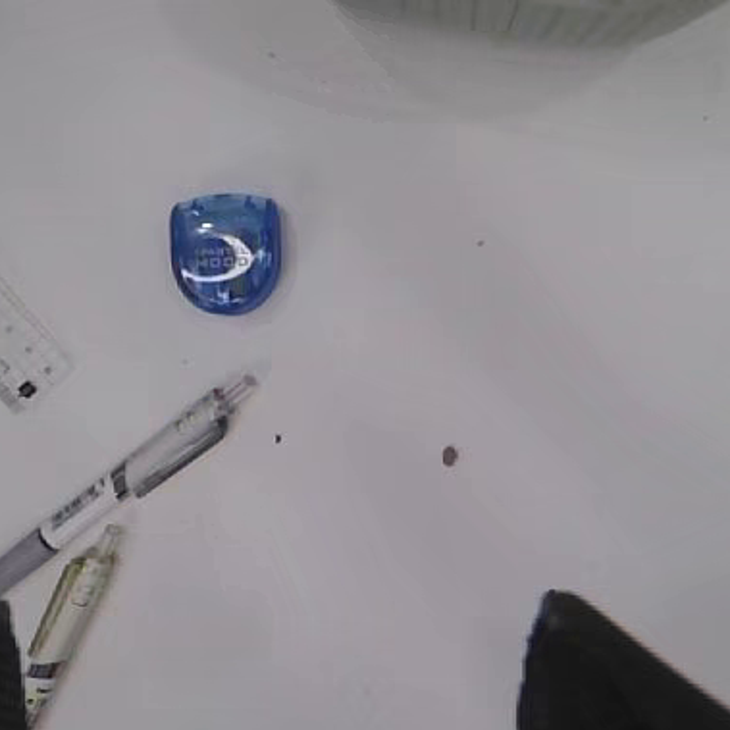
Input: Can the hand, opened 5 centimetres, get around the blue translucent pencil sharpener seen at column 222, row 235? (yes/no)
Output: yes
